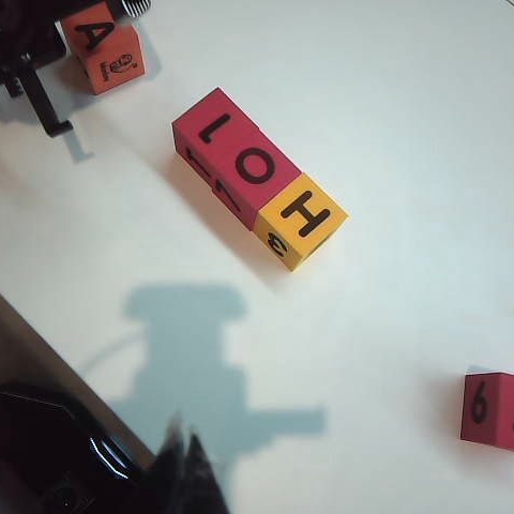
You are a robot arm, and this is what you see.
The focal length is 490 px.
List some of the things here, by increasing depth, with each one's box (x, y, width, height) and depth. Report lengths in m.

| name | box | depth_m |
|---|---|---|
| yellow letter block | [254, 173, 94, 97] | 0.352 |
| red letter block | [172, 89, 128, 141] | 0.363 |

